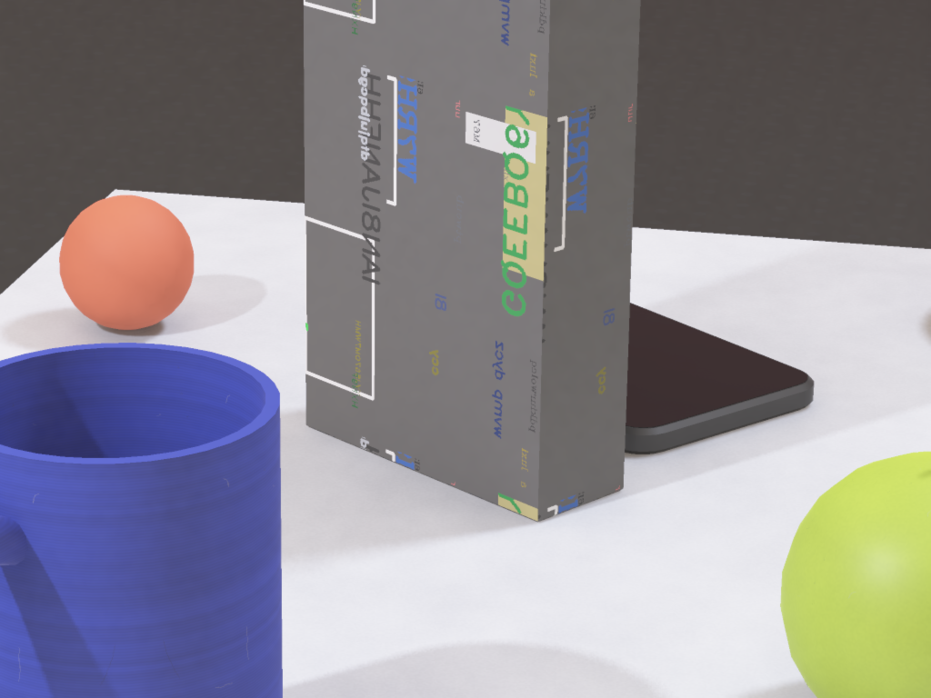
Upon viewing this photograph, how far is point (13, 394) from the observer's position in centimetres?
62.1

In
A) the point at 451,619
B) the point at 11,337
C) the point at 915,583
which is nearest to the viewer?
the point at 915,583

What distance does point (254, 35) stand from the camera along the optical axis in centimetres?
388.7

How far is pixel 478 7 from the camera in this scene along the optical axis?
754 mm

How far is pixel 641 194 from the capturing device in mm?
3229

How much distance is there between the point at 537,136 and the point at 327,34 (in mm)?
83

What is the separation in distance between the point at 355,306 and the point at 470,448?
5.5 centimetres

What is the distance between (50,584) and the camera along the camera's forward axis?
0.577 metres

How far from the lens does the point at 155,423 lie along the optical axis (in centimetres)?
63.4

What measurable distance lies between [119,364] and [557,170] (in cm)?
16.6

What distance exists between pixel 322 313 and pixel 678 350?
123 mm

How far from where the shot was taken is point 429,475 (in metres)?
0.813

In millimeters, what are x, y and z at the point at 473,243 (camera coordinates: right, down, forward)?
(2, -28, 777)

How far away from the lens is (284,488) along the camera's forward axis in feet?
2.641

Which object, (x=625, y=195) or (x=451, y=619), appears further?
(x=625, y=195)

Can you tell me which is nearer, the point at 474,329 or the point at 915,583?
the point at 915,583

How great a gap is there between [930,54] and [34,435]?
3.318 meters

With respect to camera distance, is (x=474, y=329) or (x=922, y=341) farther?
(x=922, y=341)

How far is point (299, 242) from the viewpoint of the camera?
101.3 cm

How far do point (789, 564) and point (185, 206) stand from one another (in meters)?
0.439

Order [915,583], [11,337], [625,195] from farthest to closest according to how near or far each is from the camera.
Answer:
[11,337]
[625,195]
[915,583]

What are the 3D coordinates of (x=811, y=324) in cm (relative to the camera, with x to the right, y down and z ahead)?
(11.2, -0.8, 93.9)

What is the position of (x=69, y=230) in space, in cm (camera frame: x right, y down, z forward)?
(-12.5, -3.7, 91.3)
